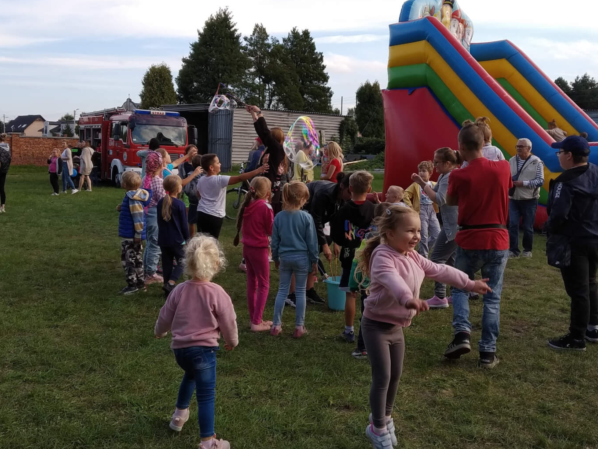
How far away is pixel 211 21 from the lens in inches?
2234

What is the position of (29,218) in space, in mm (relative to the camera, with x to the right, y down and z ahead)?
(-5732, -140, 12593)

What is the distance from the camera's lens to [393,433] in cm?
354

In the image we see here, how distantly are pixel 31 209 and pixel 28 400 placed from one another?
10.9 meters

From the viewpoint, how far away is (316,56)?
62.5 m

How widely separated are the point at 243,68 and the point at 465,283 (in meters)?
57.2

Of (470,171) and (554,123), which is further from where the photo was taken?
(554,123)

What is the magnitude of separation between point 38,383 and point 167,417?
47.7 inches

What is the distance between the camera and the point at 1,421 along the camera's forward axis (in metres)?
3.91

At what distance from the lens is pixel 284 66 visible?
59777mm

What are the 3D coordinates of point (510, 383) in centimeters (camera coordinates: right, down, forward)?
(164, 123, 449)

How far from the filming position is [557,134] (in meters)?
10.7

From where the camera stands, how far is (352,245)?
5.40 m

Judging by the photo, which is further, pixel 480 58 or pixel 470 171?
pixel 480 58

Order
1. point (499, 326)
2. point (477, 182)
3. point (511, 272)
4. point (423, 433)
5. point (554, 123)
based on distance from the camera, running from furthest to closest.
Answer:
point (554, 123), point (511, 272), point (499, 326), point (477, 182), point (423, 433)

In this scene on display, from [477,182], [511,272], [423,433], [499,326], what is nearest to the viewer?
[423,433]

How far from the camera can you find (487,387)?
14.5 ft

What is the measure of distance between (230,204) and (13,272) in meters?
7.36

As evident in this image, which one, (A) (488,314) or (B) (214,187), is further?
(B) (214,187)

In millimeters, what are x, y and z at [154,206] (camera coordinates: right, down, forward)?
(-1752, -228, 7128)

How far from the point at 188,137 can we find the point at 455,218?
698 inches

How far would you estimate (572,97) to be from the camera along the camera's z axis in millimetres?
70098

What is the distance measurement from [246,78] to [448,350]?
2236 inches
